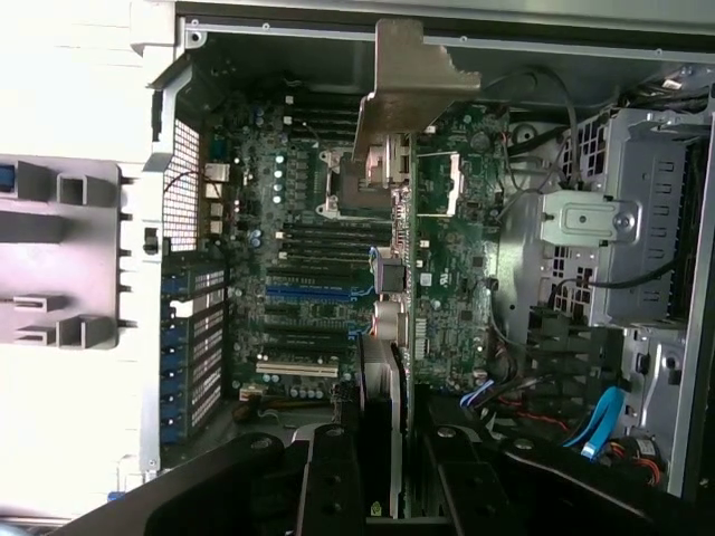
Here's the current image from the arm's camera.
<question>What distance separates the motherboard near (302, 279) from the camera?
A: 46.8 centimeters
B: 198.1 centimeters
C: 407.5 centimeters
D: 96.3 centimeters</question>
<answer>A</answer>
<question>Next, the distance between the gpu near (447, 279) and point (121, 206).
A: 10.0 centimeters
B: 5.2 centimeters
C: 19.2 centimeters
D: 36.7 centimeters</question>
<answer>D</answer>
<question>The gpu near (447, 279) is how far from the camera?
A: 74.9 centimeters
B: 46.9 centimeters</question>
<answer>B</answer>
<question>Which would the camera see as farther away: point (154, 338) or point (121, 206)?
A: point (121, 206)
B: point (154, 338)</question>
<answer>A</answer>
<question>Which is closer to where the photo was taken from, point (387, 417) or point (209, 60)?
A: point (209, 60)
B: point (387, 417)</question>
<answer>B</answer>
